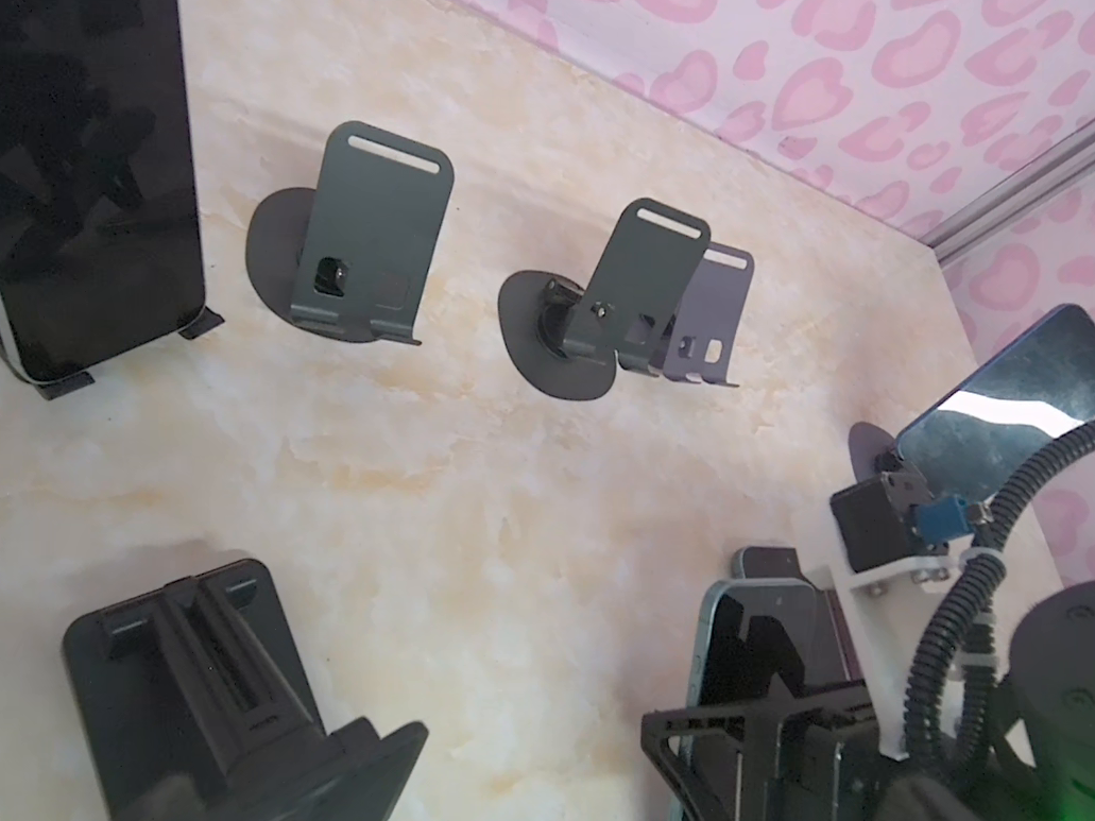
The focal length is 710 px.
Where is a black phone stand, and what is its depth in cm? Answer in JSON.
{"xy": [343, 242], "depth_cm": 30.9}
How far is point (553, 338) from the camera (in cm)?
41.9
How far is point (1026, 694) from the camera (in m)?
0.174
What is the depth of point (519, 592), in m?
0.345
